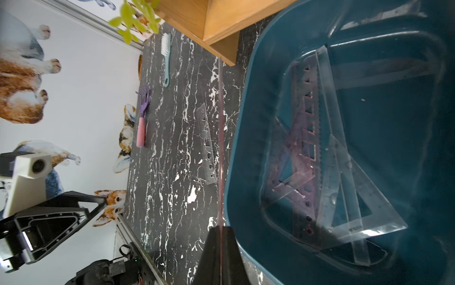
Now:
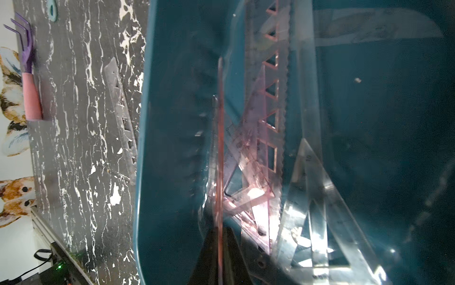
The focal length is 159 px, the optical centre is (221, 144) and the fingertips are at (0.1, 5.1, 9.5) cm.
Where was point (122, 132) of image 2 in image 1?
[204, 148]
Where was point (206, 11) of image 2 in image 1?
[269, 73]
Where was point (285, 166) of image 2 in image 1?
[322, 156]
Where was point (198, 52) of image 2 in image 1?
[264, 92]
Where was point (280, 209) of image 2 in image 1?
[320, 185]
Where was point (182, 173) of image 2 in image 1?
[253, 161]
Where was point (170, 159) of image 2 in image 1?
[247, 151]
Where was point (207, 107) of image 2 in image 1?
[267, 124]
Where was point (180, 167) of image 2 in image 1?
[252, 158]
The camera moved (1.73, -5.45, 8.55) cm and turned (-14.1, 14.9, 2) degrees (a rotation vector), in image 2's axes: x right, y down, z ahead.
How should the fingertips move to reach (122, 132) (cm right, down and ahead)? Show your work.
Match in image 1: (204, 148)
Lens distortion: small
Without the rotation = (204, 148) rotated by (14.1, -14.9, -2) degrees = (158, 108)
Parallax in x = 158 - 122 = 36 px
Pixels from centre = 158 - 221 = -63 px
Depth = (focal length * move right - pixels from centre * move ahead) / parallax = (159 * 1.73 - (-63) * 8.55) / 36 = (275.07 - (-538.65)) / 36 = 813.72 / 36 = 22.6 cm
Right of the camera ≈ -14.0 cm
Down from the camera ≈ -1.5 cm
From the fingertips = (right, down, depth) - fingertips = (-14.0, -1.5, 22.6) - (0.1, 5.1, 9.5) = (-14.1, -6.6, 13.1) cm
Between the fingers? no
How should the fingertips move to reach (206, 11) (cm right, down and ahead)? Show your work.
Match in image 1: (269, 73)
Lens distortion: small
Without the rotation = (269, 73) rotated by (14.1, -14.9, -2) degrees = (227, 23)
Parallax in x = 227 - 206 = 21 px
Pixels from centre = 227 - 221 = 6 px
Depth = (focal length * move right - pixels from centre * move ahead) / parallax = (159 * 1.73 - 6 * 8.55) / 21 = (275.07 - 51.3) / 21 = 223.77 / 21 = 10.7 cm
Right of the camera ≈ -1.0 cm
Down from the camera ≈ -8.3 cm
From the fingertips = (right, down, depth) - fingertips = (-1.0, -8.3, 10.7) - (0.1, 5.1, 9.5) = (-1.1, -13.4, 1.2) cm
Between the fingers? no
